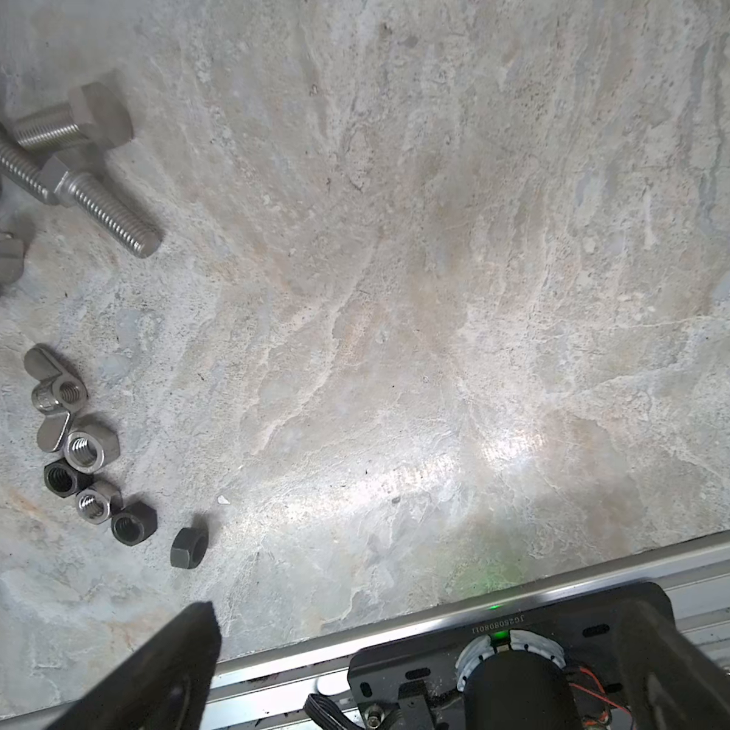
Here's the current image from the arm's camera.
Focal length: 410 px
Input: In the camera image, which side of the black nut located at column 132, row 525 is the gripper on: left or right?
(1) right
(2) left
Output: 1
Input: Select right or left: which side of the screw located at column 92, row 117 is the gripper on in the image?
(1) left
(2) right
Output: 2
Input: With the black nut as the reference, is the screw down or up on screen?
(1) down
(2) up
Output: 2
